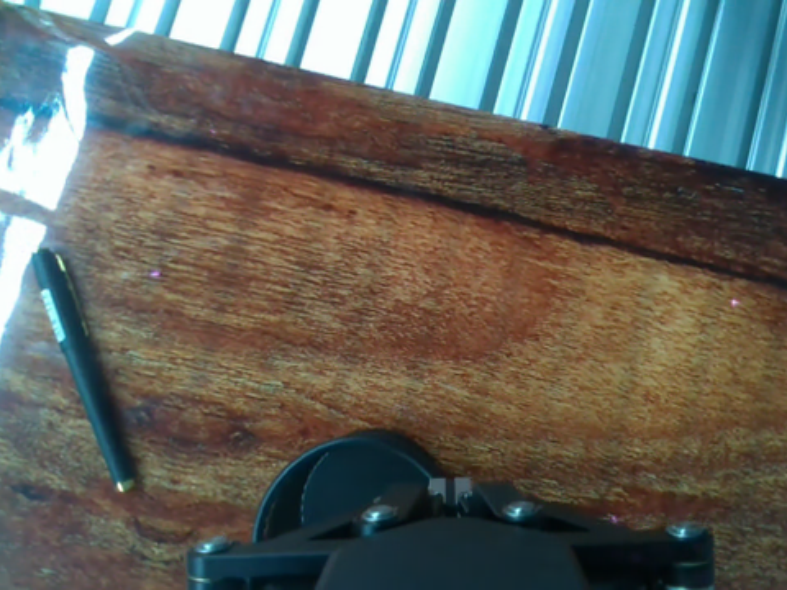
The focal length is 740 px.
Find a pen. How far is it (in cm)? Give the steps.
Pixel: (50, 267)
Opposite edges: (42, 250), (125, 490)
Span in the image = √((125 − 42)² + (490 − 250)²) = 254 px
True span ≈ 14.1 cm
Depth = focal length × true span / span in the image = 740 × 14.1 / 254 = 41.1 cm
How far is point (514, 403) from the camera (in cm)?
42.5
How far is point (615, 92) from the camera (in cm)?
45.2
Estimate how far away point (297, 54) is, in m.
0.446
